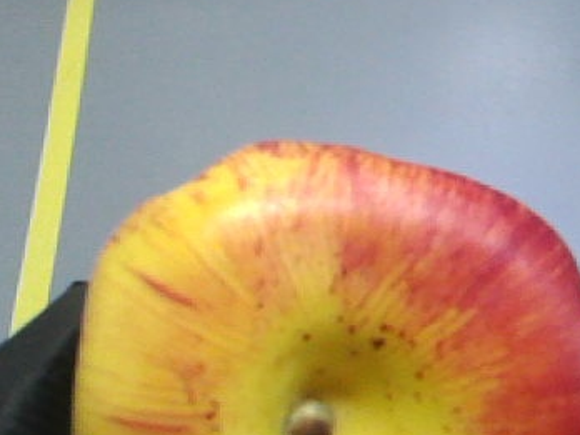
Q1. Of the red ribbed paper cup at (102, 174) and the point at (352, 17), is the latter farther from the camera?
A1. No red ribbed paper cup in view, so I can't say.

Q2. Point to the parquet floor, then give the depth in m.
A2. The camera can't see the parquet floor from here.

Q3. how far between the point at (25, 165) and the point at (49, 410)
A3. Roughly 1.476 m.

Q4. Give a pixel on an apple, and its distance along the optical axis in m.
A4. (342, 367), 0.101 m

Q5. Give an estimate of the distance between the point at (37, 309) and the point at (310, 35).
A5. Around 0.658 m, point to point.

